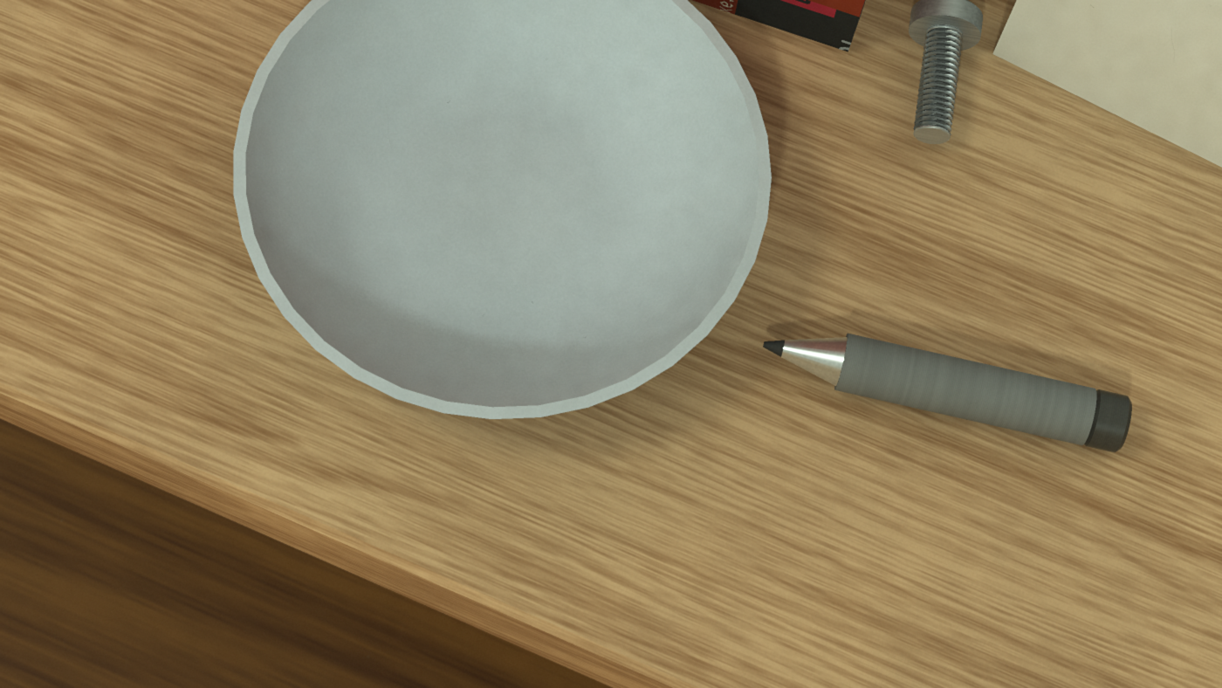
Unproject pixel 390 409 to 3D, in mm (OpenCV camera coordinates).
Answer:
(-55, 16, 575)

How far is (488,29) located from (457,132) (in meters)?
0.028

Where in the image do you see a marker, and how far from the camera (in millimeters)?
(964,388), 570 millimeters

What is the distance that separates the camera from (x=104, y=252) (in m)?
0.585

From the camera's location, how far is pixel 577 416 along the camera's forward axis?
1.893 feet

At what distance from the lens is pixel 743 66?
0.615 meters

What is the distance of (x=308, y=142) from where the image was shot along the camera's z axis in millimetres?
583

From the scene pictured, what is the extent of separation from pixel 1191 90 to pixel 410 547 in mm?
228

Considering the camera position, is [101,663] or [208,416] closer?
[208,416]

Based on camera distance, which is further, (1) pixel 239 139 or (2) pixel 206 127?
(2) pixel 206 127

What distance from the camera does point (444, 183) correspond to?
593mm

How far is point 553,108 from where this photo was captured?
0.603 metres

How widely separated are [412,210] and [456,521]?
8.2cm

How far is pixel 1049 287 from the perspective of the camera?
59.7cm

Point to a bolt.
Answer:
[941, 61]

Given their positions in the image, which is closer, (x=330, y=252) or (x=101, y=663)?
(x=330, y=252)

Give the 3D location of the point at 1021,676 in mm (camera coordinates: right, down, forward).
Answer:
(99, 80, 560)

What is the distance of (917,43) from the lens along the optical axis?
61.8 cm

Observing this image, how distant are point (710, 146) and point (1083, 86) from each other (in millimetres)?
104
